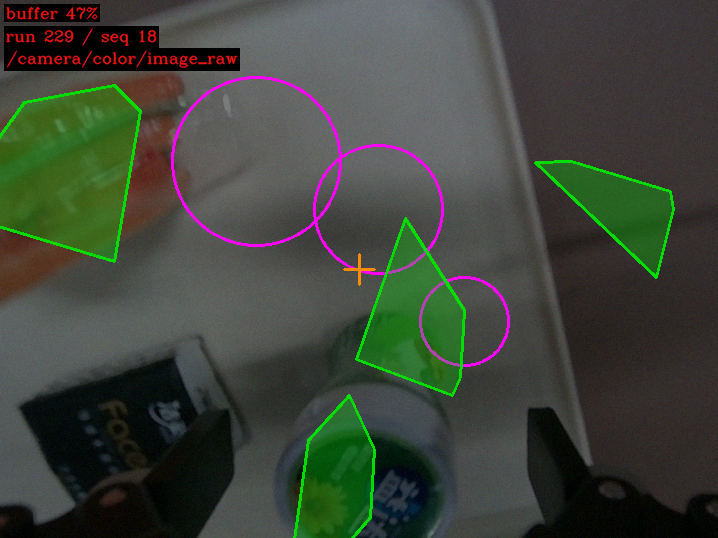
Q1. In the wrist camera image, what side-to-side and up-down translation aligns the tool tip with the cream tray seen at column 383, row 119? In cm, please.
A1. The offset is 0.4 cm left and 9.4 cm up.

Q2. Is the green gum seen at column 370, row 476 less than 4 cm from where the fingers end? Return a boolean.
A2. True

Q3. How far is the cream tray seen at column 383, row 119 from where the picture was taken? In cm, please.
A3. Close to 20.1 cm.

